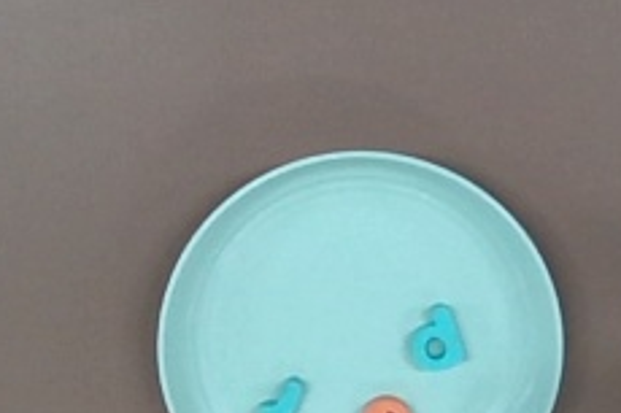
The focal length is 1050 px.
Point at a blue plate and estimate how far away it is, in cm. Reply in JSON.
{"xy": [363, 322], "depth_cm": 52.9}
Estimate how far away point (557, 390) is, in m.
0.513
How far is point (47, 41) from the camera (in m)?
0.505
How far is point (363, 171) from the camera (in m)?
0.505
